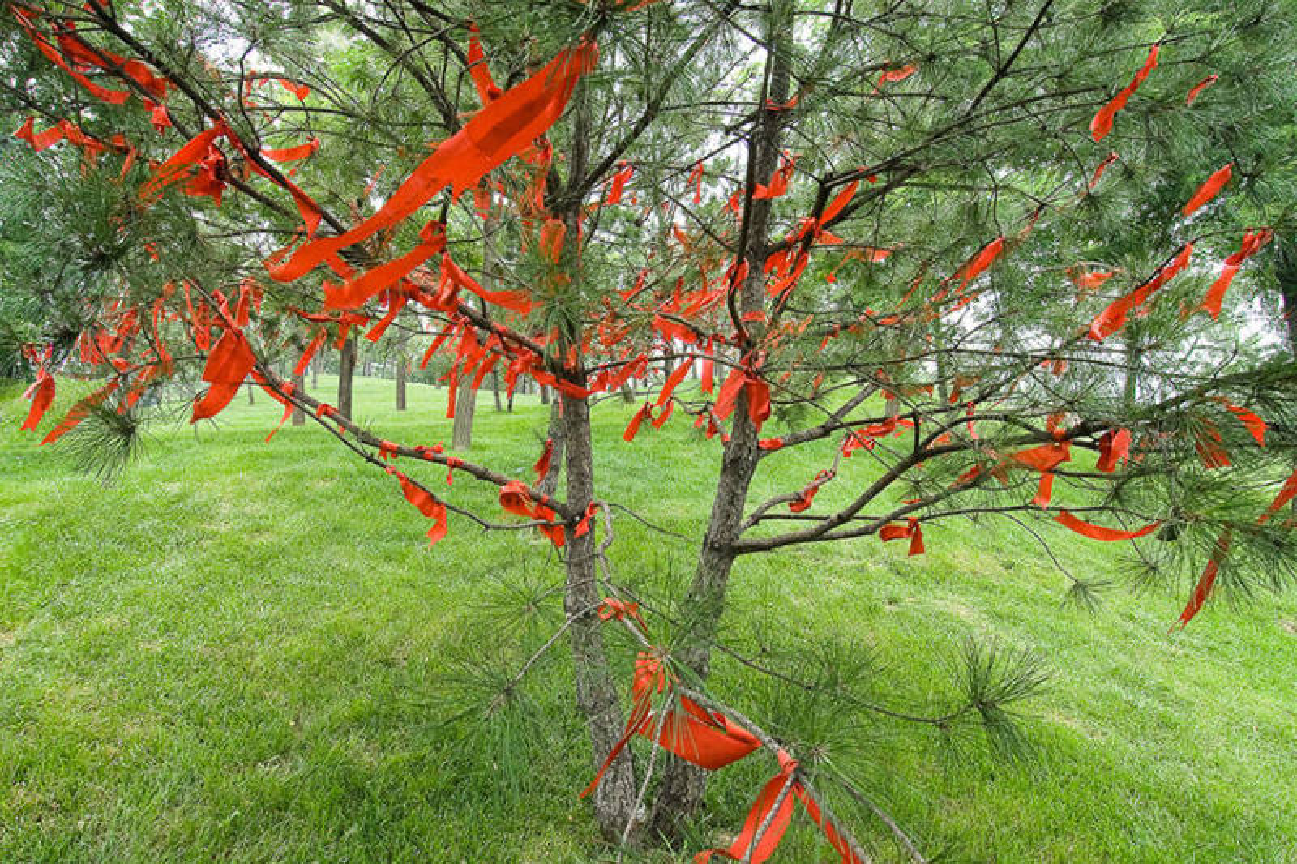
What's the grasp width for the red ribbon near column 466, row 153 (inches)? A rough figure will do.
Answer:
2 in
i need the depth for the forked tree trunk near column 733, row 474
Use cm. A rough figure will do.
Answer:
150 cm
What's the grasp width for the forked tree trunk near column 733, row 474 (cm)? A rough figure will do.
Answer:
8 cm
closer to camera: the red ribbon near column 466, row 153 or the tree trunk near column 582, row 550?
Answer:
the red ribbon
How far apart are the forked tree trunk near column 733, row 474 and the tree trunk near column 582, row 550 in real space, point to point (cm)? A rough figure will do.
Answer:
41 cm
